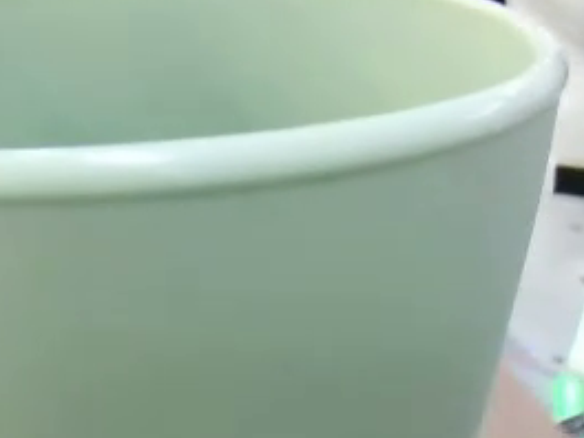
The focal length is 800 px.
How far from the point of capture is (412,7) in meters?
0.100

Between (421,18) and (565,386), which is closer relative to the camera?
(421,18)

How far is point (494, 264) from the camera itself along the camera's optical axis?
2.64 inches

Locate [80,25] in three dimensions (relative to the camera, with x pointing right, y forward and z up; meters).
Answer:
(-0.030, 0.113, 0.029)

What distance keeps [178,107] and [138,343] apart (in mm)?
72

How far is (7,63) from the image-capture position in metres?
0.108

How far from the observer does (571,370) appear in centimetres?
66.4

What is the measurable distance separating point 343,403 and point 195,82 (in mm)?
69

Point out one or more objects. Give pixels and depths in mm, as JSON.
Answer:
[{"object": "held cup", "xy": [140, 359], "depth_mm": 53}]

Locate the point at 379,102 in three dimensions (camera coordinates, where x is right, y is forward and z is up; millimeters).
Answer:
(12, 107, 15)

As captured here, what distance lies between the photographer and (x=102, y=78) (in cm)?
11.6

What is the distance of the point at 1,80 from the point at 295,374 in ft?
0.238

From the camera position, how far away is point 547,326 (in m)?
0.669

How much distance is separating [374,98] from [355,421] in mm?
55

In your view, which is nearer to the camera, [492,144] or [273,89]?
[492,144]

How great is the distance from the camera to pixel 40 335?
0.166 feet

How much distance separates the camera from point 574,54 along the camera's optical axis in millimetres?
601

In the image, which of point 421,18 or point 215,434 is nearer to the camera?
point 215,434
